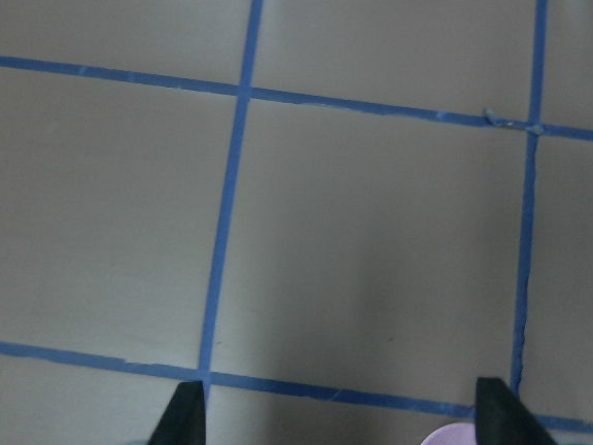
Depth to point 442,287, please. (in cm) Approx. 38.3 cm
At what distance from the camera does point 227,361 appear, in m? Approx. 0.378 m
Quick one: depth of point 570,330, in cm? Approx. 37.7 cm
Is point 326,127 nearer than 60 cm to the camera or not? Yes
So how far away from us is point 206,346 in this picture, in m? Approx. 0.379 m
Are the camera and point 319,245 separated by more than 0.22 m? Yes
